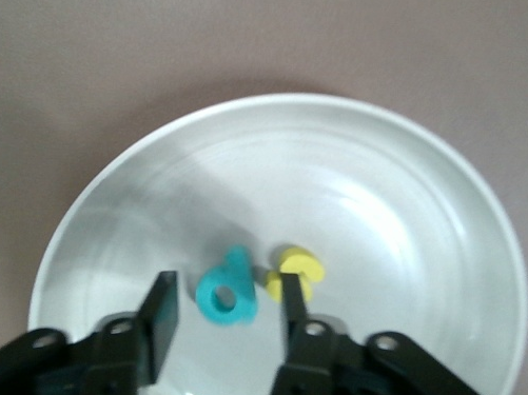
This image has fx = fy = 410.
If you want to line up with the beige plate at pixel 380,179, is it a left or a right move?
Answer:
right
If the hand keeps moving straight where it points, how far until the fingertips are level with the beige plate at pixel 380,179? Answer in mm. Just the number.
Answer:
11
